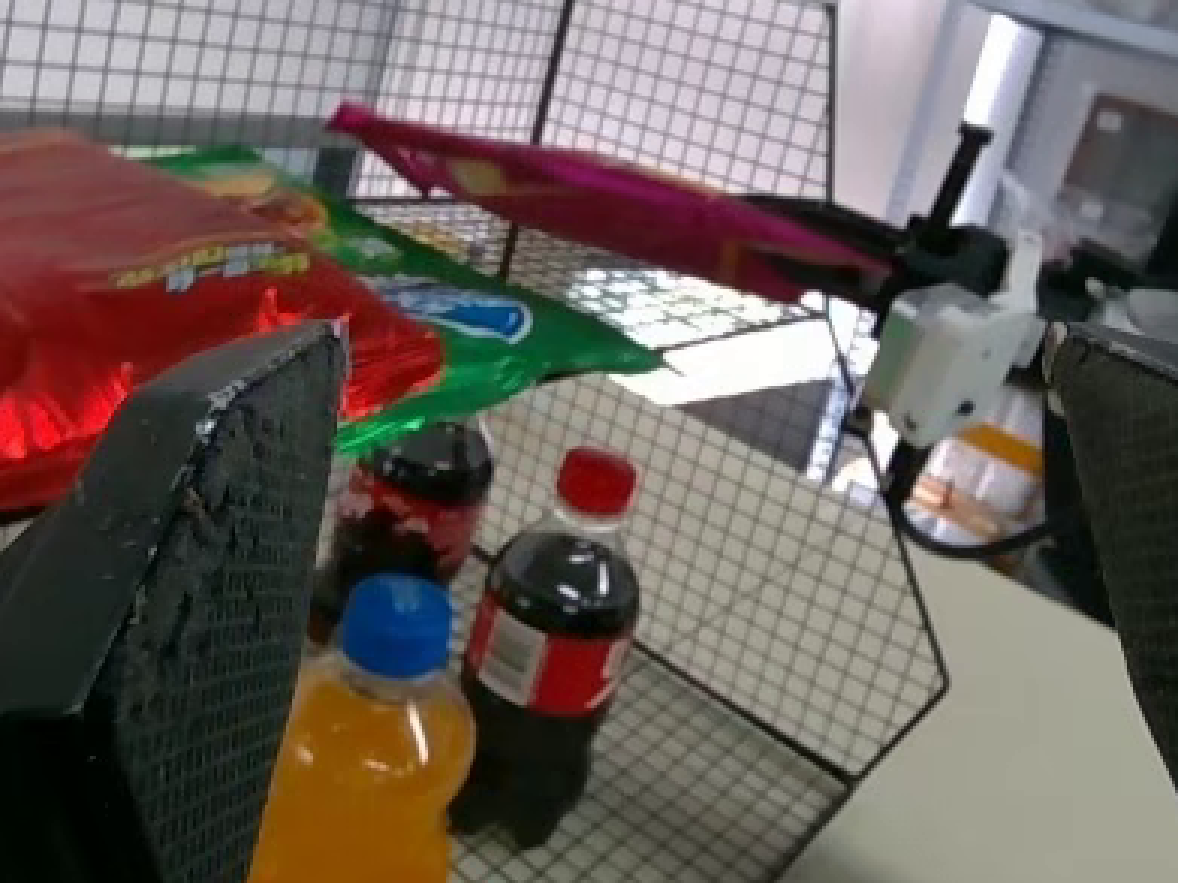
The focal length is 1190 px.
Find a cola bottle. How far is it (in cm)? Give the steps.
Location: (552, 625)
Edge pixels: (473, 623), (620, 668)
Span in the image = √((620 − 473)² + (668 − 623)²) = 154 px
True span ≈ 5.4 cm
Distance from the camera = focal length × true span ÷ span in the image = 1190 × 5.4 ÷ 154 = 41.7 cm
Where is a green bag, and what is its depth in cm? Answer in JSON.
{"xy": [513, 339], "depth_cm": 30.7}
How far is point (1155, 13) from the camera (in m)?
1.524
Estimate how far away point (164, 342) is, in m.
0.217
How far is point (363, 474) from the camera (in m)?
0.473
